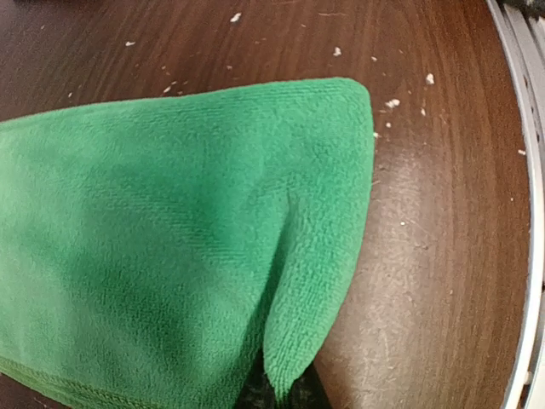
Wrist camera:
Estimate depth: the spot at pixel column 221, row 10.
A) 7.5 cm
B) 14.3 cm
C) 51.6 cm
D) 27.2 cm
B) 14.3 cm
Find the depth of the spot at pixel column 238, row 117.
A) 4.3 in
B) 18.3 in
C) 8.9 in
A) 4.3 in
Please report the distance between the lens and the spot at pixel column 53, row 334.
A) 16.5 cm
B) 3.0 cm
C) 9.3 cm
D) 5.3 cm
C) 9.3 cm
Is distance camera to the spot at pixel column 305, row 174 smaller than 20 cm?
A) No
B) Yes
B) Yes
